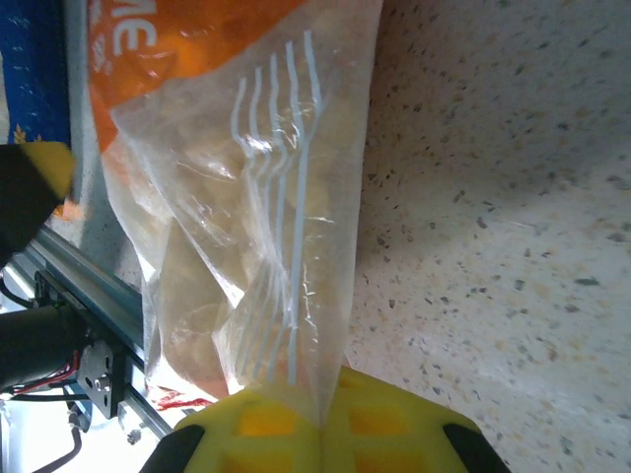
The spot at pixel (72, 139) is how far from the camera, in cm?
Depth: 35.0 cm.
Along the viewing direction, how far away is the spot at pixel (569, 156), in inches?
Around 4.3 in.
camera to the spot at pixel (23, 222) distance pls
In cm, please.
About 20.1 cm from the camera.
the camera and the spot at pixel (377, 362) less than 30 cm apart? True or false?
true
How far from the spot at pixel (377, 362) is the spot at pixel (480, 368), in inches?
That's roughly 1.6 in.
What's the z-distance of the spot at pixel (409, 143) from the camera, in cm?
14.1 cm or so.
